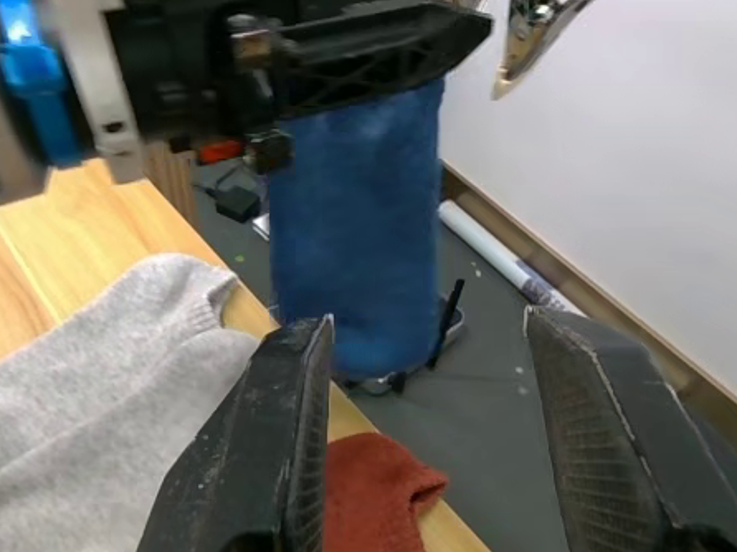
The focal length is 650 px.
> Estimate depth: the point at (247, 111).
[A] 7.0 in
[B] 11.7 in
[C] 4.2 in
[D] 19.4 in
A
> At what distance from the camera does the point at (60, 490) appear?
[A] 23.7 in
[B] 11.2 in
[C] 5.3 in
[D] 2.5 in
B
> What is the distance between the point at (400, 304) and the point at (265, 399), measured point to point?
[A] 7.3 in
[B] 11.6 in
A
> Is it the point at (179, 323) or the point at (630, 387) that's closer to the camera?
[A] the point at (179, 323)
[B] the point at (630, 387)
B
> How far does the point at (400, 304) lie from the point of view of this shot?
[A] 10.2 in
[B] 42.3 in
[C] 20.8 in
A
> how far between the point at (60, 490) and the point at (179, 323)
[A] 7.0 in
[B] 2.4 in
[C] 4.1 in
C
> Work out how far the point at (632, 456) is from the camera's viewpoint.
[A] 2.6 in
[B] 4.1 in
A
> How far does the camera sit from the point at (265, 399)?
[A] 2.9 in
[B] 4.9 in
A
